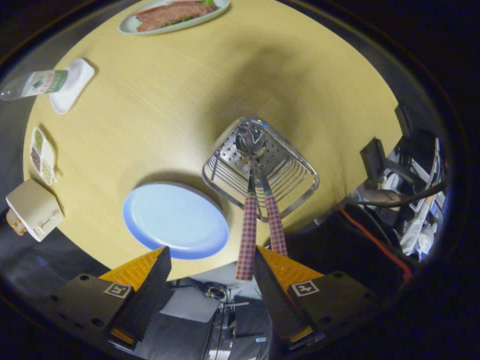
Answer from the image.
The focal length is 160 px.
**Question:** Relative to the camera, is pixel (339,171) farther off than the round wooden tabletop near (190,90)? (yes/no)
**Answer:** Yes

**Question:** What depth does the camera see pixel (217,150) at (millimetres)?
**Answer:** 216 millimetres

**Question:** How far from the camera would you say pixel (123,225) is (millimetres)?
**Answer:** 285 millimetres

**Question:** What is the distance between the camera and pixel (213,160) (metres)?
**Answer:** 0.228 metres

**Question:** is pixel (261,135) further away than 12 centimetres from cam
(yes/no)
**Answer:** Yes

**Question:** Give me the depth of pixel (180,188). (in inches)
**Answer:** 8.5 inches

